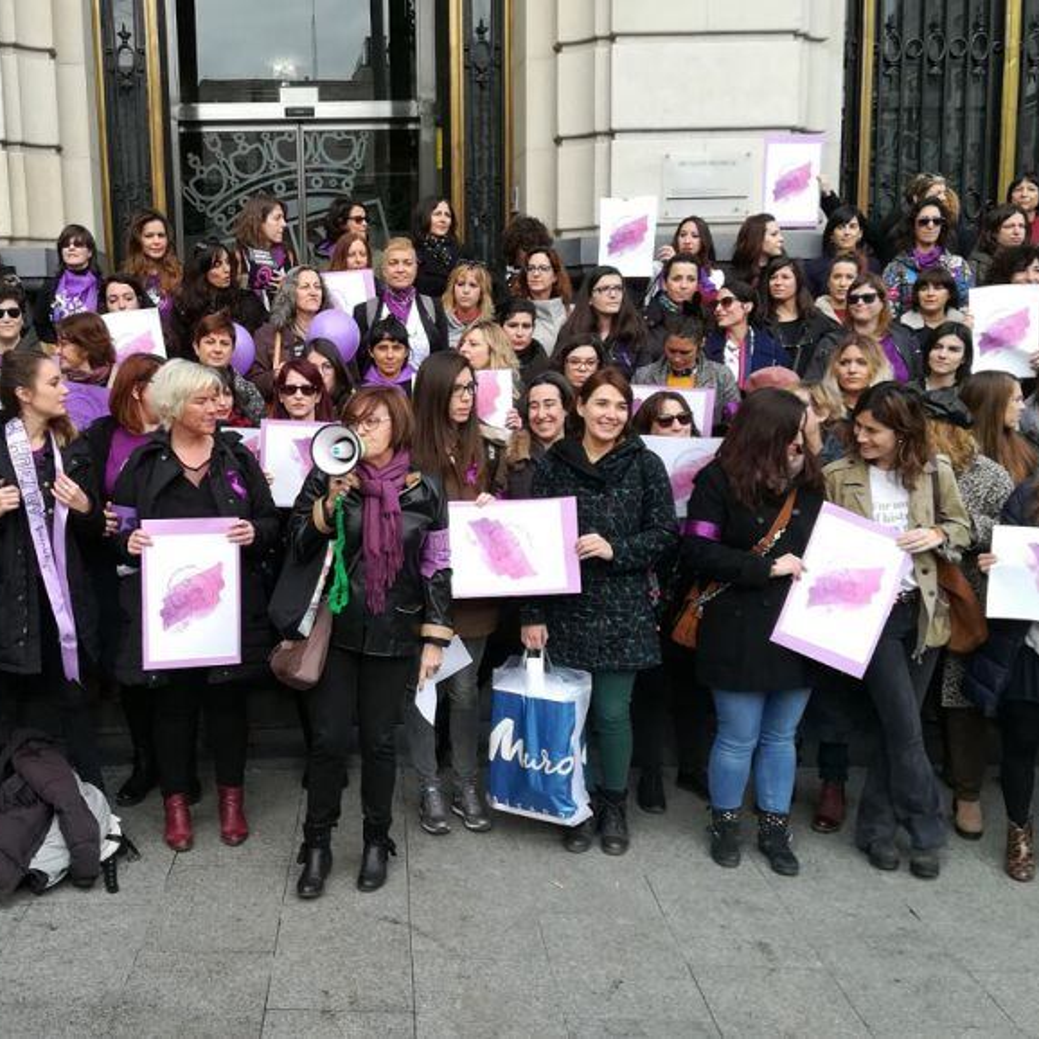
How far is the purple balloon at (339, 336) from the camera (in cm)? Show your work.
Opposite edges: (312, 318), (359, 346)
Actual size ≈ 30.1 cm
Size in pixels = √((359 - 312)² + (346 - 318)²) = 55 px
Focal length ≈ 1200 px
Distance = focal length × actual size / size in pixels = 1200 × 30.1 / 55 = 656.7 cm
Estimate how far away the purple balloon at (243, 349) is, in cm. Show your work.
Opposite edges: (244, 327), (241, 374)
Actual size ≈ 26.2 cm
Size in pixels = √((244 - 241)² + (374 - 327)²) = 47 px
Distance = focal length × actual size / size in pixels = 1200 × 26.2 / 47 = 668.9 cm
